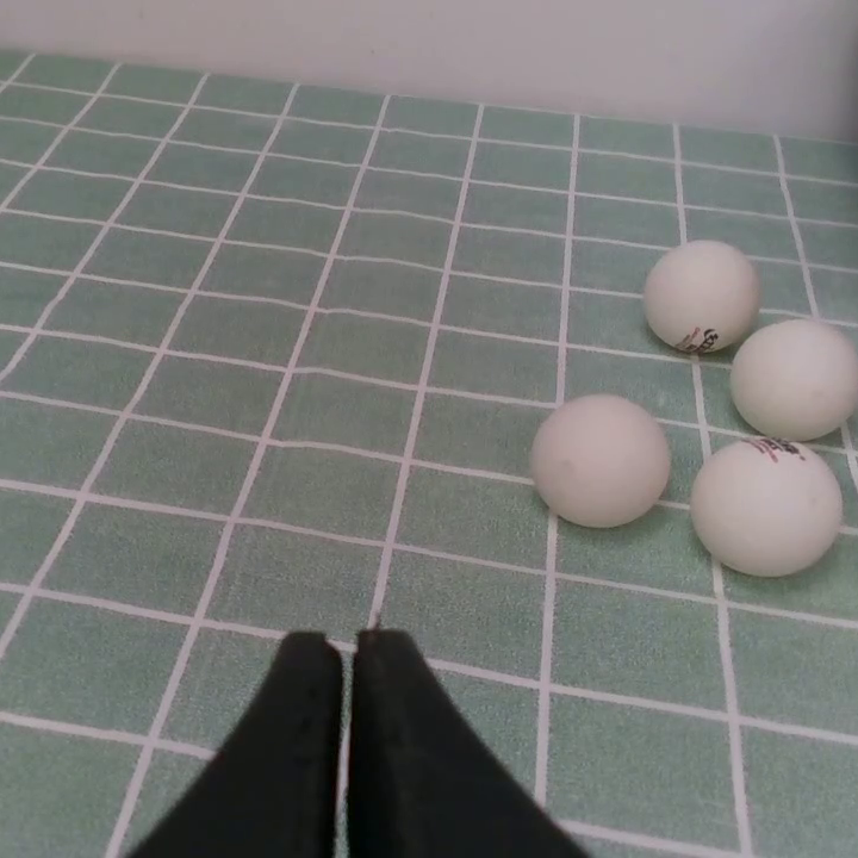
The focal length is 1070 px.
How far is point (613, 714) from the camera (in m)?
0.28
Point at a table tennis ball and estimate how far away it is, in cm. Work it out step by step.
Pixel: (598, 460)
Edge pixels: (530, 461), (670, 461)
Span in the image = 670 − 530 = 140 px
Actual span ≈ 4.0 cm
Distance = focal length × actual span ÷ span in the image = 1070 × 4.0 ÷ 140 = 30.6 cm
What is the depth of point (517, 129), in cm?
53.1
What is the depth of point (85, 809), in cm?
25.2
